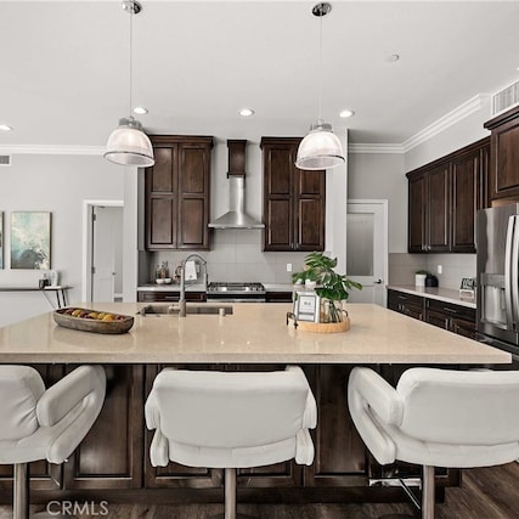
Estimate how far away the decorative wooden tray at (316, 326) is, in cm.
208.2
